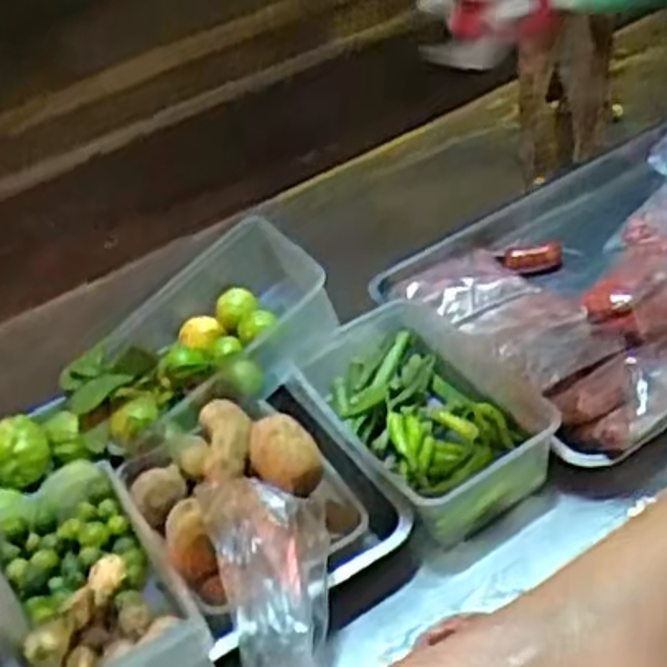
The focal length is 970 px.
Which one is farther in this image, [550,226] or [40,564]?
[550,226]

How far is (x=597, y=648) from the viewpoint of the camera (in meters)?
0.214

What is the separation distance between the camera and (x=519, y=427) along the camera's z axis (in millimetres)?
879

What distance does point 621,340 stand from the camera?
903mm

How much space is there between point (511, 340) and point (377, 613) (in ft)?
1.003

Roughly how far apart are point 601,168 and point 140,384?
1.975ft

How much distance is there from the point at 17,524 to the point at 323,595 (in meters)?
0.288

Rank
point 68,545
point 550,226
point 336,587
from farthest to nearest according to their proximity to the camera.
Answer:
point 550,226
point 68,545
point 336,587

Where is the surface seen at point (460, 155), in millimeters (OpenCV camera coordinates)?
(331, -460, 2511)

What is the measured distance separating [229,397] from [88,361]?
154 millimetres

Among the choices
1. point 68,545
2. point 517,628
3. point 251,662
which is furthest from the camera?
point 68,545

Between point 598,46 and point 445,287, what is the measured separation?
171.8 cm

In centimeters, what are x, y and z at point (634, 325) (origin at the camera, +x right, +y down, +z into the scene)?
(29.4, -0.9, 91.9)

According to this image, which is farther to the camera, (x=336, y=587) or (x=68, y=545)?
(x=68, y=545)

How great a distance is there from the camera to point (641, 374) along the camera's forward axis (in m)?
0.804

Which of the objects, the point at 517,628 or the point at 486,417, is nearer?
the point at 517,628

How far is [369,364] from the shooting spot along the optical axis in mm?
962

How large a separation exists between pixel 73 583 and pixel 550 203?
67.9cm

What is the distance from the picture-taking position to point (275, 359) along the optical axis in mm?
969

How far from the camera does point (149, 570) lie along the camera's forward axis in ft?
2.774

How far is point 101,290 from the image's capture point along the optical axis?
252.1 centimetres

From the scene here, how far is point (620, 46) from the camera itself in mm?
2642

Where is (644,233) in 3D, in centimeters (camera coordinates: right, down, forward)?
(34.5, -11.2, 104.7)
